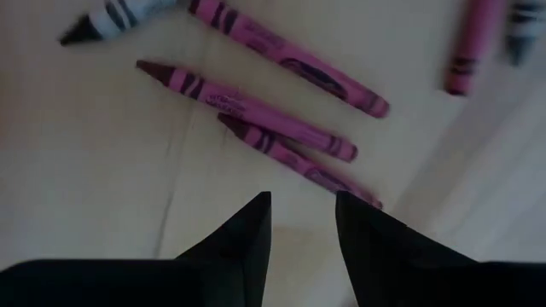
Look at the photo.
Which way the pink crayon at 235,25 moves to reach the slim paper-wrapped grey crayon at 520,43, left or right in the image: right.
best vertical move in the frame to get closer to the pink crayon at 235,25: up
